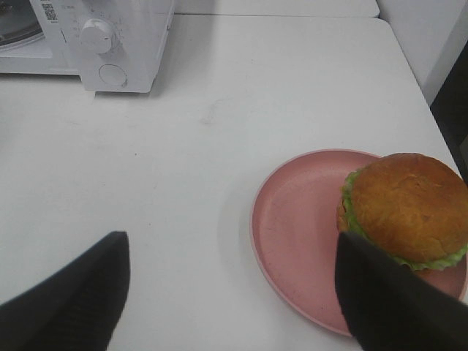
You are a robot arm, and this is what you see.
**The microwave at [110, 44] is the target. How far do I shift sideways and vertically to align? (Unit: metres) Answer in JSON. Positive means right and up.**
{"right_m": -0.140, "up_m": 0.046}

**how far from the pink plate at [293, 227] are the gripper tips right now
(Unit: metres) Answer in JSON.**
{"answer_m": 0.273}

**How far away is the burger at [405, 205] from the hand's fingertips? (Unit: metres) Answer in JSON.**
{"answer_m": 0.205}

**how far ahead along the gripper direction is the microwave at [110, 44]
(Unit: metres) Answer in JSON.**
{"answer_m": 0.363}

